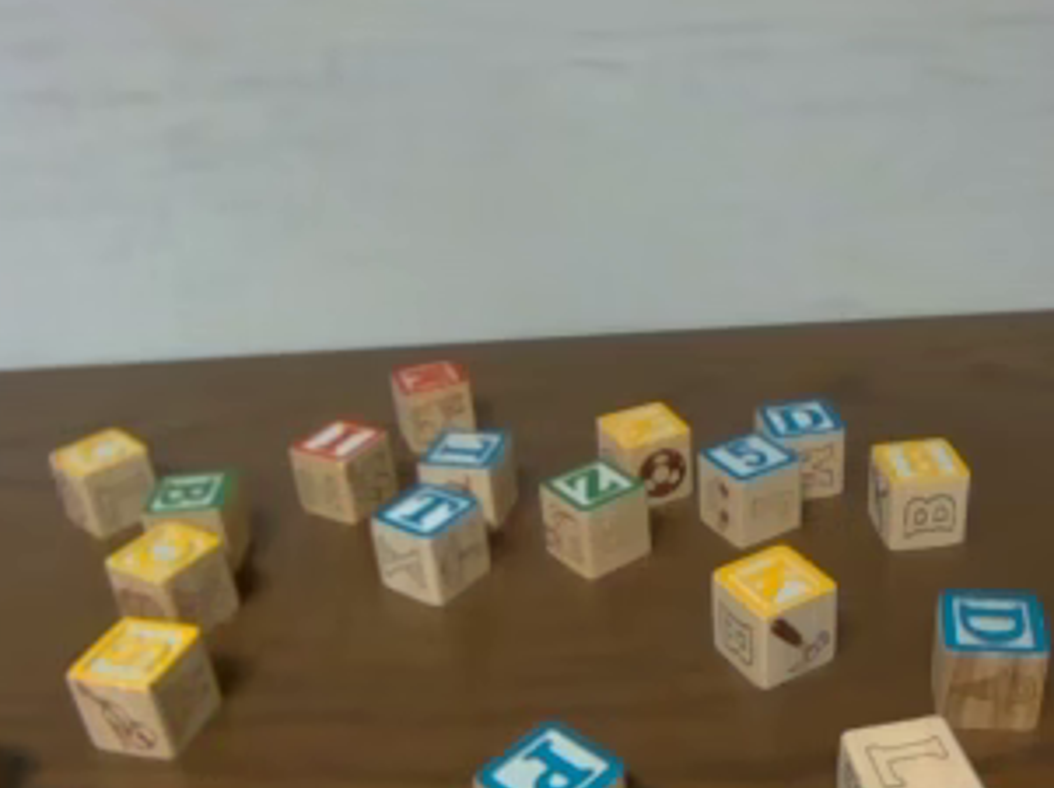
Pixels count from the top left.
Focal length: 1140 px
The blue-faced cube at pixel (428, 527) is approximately 0.04 metres in width.
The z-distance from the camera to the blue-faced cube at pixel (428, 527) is 0.40 metres.
